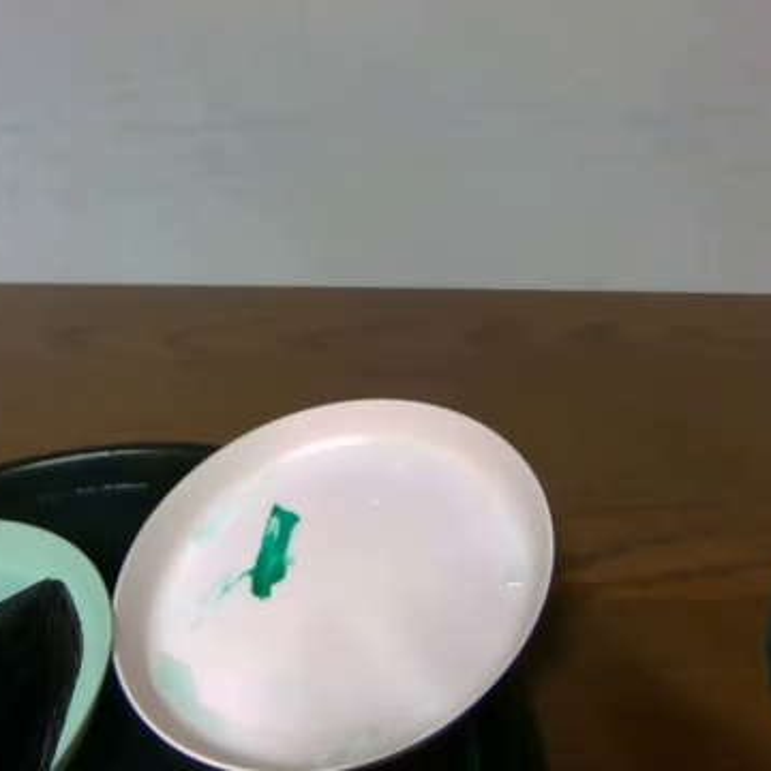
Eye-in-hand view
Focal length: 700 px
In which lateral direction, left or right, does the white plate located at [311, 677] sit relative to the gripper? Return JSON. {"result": "left"}
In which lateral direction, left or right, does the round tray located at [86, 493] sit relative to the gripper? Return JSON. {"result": "left"}
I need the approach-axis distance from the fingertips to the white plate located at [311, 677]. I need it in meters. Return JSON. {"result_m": 0.118}
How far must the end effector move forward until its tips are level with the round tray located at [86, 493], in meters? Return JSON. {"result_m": 0.234}
